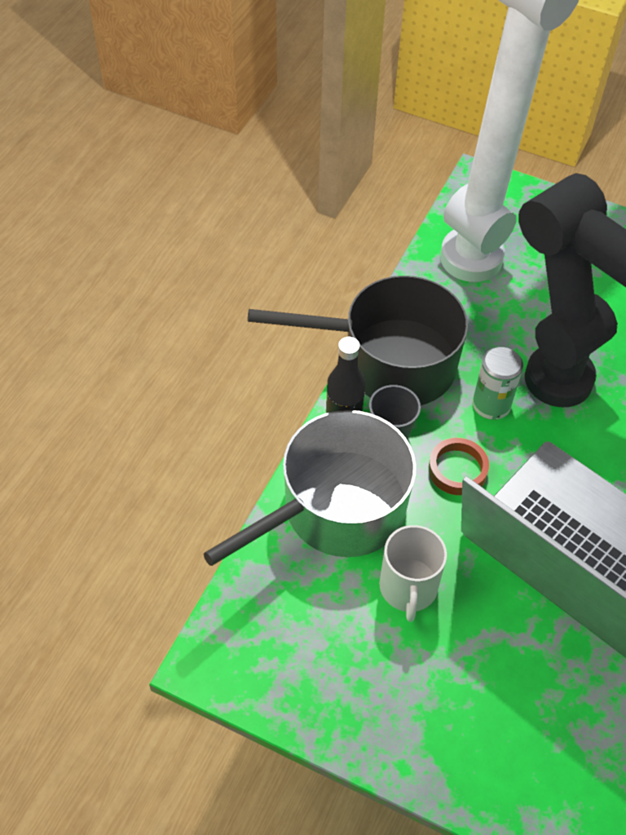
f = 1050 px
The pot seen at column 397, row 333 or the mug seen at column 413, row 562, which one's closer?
the mug

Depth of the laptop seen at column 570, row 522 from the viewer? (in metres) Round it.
1.7 metres

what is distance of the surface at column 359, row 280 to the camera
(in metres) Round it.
2.9 metres

